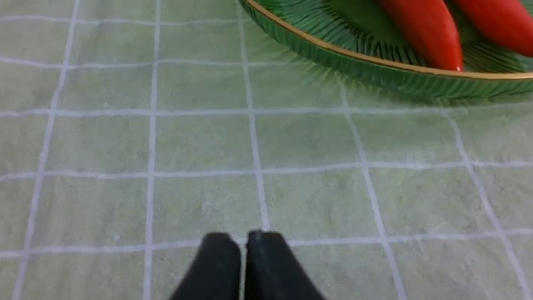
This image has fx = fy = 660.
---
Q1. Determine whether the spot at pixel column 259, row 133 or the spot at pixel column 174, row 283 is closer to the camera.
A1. spot at pixel column 174, row 283

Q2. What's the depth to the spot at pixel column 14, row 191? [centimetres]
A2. 28.0

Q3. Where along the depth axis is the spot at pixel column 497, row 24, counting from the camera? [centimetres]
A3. 36.4

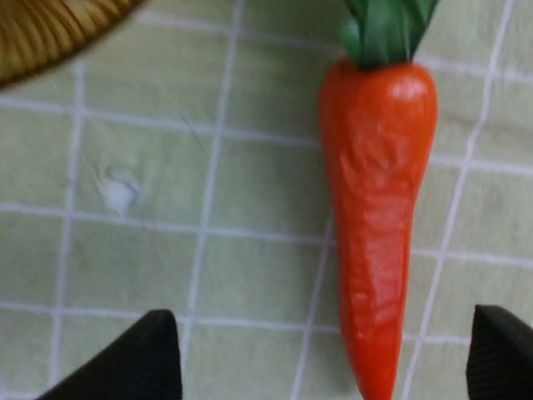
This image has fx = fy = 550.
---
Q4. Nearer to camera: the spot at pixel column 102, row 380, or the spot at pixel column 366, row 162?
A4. spot at pixel column 102, row 380

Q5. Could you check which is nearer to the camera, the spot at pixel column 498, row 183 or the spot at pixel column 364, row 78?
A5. spot at pixel column 364, row 78

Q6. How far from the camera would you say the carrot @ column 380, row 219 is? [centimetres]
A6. 19.1

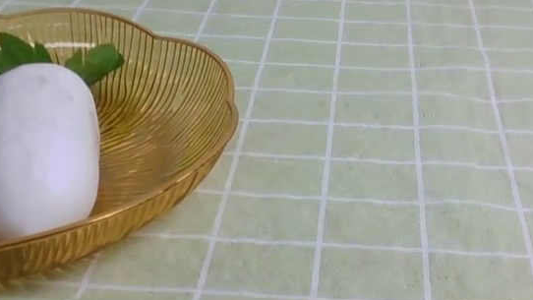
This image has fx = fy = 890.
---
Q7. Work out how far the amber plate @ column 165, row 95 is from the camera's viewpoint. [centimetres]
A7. 50.0

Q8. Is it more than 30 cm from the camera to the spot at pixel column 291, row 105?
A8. Yes

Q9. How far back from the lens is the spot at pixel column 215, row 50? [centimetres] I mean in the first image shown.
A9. 36.0

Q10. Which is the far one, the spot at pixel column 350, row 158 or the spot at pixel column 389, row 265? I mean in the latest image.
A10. spot at pixel column 350, row 158

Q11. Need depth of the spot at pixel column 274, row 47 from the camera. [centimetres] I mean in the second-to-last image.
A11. 20.4

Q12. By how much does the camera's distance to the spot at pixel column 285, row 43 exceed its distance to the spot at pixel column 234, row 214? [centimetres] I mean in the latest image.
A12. 18.2

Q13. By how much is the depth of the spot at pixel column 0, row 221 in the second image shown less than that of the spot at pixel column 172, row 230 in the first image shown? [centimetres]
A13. 6.2

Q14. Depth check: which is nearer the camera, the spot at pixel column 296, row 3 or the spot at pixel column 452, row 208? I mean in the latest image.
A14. spot at pixel column 452, row 208

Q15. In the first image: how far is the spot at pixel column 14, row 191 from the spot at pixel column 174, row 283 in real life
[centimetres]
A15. 8.3

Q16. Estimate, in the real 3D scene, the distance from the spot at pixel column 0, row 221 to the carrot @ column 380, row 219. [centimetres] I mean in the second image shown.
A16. 14.0

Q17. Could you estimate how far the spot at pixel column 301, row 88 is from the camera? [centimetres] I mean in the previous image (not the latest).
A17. 20.7

